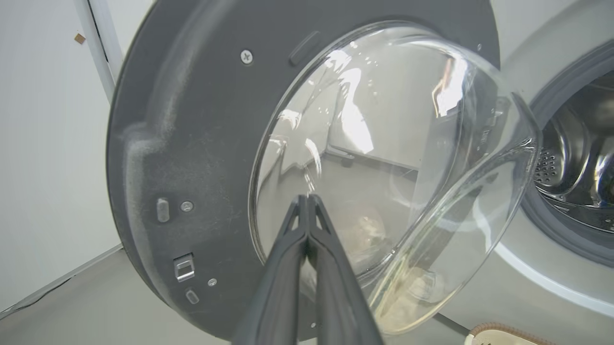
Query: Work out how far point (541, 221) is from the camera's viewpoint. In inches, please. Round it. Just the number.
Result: 14
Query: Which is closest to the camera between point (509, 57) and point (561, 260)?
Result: point (509, 57)
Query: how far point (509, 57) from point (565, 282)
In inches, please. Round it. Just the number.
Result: 15
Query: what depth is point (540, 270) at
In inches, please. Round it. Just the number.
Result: 15
